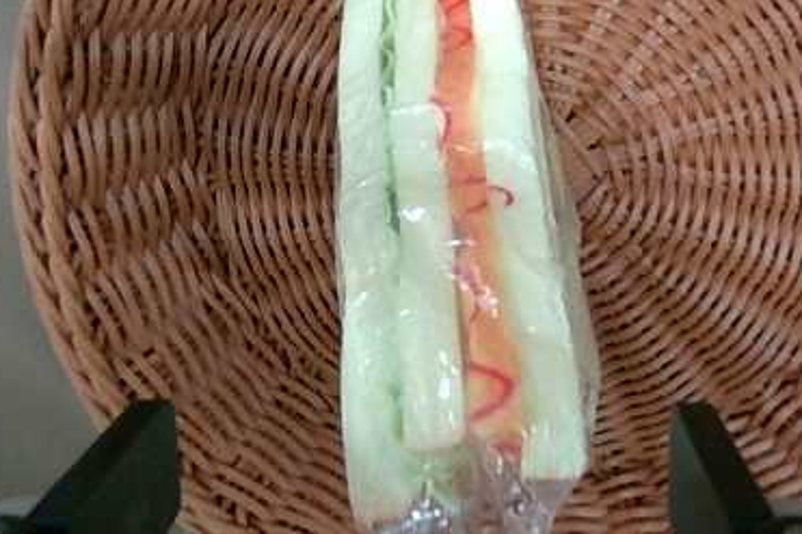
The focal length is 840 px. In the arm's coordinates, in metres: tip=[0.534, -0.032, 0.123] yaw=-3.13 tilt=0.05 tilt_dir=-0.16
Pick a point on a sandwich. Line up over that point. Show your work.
Sandwich: pixel (455, 245)
Spot straight below the gripper: (430, 415)
Gap right in the image ≈ 0.003 m
Gap up in the image ≈ 0.028 m
Image right, in the arm's axes = (cos(yaw), sin(yaw)) = (cos(-3.13), sin(-3.13)) = (-1.000, -0.012)
Image up, in the arm's axes = (-sin(yaw), cos(yaw)) = (0.012, -1.000)
Move = gap right × image right + gap up × image up = 0.003 × (-1.000, -0.012) + 0.028 × (0.012, -1.000) = (-0.003, -0.028) m
Goal = tip + move = (0.534, -0.032) + (-0.003, -0.028) = (0.531, -0.060) m
Distance to move = √((-0.003)² + (-0.028)²) = 0.028 m
Lined up before moving (within 0.02 m)? 0.028 ≥ 0.02, so no
